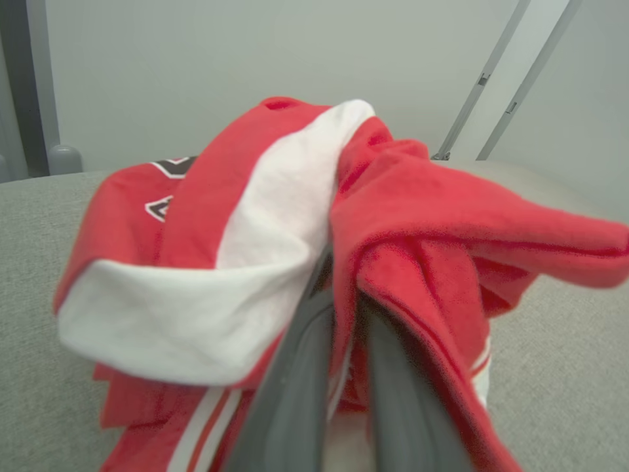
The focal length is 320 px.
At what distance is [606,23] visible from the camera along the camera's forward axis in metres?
0.570

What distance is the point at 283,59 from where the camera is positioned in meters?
0.625

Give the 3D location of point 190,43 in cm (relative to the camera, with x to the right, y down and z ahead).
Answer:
(-19.4, -30.3, 51.8)

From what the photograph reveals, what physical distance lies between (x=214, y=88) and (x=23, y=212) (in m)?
0.446

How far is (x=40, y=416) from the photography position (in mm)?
133

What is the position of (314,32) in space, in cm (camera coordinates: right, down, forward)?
(0.0, -40.0, 62.4)

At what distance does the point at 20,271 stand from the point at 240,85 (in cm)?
52.5

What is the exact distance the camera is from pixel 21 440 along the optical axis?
126 millimetres

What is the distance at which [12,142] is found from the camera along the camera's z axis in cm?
47.0

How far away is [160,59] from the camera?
51.0 cm

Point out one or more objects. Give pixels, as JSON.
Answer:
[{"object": "clothing", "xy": [407, 217]}]

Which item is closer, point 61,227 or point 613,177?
point 61,227

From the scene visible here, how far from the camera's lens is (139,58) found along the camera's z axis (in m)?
0.493

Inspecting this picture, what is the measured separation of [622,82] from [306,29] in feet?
2.143

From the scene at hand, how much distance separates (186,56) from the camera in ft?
1.730

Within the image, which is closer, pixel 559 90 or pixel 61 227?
pixel 61 227

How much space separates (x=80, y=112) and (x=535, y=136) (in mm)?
918

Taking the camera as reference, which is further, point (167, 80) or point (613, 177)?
point (613, 177)
